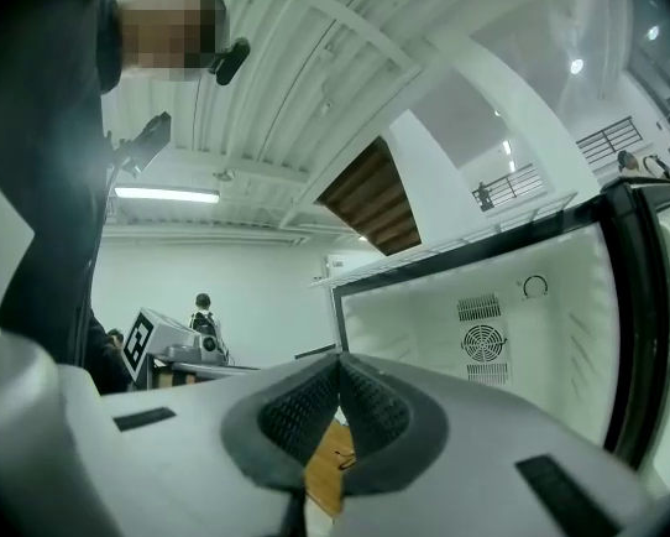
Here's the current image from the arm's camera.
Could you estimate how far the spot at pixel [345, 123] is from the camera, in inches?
63.7
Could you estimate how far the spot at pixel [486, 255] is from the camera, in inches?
6.3
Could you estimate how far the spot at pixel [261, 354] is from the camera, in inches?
118.7
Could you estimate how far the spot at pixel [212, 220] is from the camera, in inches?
113.9
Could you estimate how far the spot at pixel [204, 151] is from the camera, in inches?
63.8
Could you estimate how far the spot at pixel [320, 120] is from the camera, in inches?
63.8
